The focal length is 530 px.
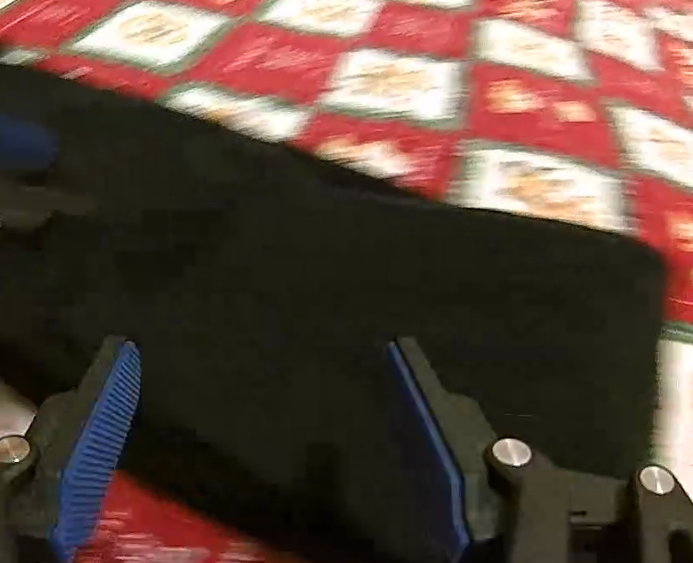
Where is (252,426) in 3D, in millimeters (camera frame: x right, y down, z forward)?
(-29, 48, 165)

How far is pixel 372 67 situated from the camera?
0.32 m

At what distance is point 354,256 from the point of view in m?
0.20

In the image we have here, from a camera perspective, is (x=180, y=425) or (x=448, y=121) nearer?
(x=180, y=425)

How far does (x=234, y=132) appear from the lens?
0.766 ft

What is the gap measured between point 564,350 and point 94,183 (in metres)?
0.20

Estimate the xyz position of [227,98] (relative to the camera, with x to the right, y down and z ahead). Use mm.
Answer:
(-66, -102, 277)

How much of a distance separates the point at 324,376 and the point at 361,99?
0.18 metres

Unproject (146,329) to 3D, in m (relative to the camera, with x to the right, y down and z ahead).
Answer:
(-0.071, 0.019, 0.180)

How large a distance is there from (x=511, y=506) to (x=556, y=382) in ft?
0.35

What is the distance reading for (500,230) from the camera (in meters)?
0.20

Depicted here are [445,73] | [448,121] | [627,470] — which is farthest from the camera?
[445,73]

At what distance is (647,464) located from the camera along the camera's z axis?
15.1cm

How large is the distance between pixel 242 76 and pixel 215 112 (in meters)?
0.04

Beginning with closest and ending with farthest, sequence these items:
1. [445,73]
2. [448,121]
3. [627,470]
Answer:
[627,470] < [448,121] < [445,73]

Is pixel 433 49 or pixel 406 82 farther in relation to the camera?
pixel 433 49

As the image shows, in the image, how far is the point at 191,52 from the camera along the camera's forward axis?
30.3 centimetres

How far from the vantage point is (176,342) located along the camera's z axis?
178 millimetres

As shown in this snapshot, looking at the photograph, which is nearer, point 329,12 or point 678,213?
point 678,213

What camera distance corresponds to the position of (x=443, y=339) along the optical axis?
0.18 m

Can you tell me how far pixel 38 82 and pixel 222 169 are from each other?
0.13m

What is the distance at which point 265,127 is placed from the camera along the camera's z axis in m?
0.27

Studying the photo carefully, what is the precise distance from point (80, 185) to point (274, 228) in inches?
3.62
